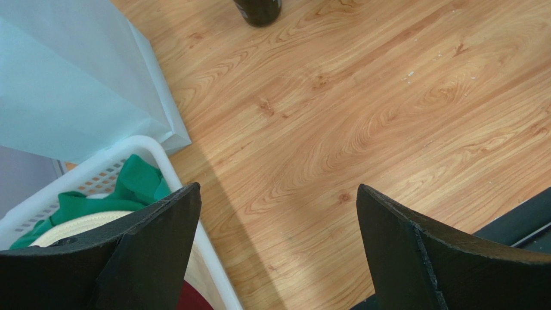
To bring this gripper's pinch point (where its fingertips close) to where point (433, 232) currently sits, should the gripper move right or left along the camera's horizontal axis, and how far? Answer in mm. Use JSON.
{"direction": "right", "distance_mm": 47}

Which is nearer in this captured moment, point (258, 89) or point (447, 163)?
point (447, 163)

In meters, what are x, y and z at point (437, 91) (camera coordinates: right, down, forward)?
(0.217, -0.091, 0.380)

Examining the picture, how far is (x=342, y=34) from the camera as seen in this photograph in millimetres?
422

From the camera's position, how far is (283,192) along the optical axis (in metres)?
0.383

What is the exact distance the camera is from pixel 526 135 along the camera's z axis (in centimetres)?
35.0

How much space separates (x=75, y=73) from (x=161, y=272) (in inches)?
8.03

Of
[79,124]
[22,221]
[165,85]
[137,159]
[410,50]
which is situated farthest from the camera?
[165,85]

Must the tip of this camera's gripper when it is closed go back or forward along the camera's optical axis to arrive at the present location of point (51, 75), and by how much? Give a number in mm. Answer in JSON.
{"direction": "forward", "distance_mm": 64}

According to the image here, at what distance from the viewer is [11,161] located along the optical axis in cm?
43.2

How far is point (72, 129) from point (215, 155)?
0.585 feet

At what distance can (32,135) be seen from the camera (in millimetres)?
255

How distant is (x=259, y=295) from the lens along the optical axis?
14.10 inches

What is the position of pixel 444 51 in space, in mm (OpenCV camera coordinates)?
(233, -151, 391)

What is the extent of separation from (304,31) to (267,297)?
38.7 centimetres

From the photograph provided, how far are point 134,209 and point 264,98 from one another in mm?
232

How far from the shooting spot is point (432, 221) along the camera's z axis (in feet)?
0.315

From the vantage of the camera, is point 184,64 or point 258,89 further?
point 184,64

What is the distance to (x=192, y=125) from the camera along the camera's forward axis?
42.8 centimetres

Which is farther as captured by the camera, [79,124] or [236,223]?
[236,223]

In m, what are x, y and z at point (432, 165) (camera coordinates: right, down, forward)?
(0.199, 0.009, 0.360)

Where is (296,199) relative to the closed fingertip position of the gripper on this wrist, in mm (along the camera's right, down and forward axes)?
(24, 37, 229)

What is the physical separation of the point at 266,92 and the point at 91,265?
378 mm

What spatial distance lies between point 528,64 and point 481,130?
11.3 centimetres

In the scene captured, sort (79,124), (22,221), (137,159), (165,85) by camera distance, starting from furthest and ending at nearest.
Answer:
(165,85)
(22,221)
(137,159)
(79,124)

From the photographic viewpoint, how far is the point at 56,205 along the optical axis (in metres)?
0.327

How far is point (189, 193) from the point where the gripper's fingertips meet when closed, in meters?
0.046
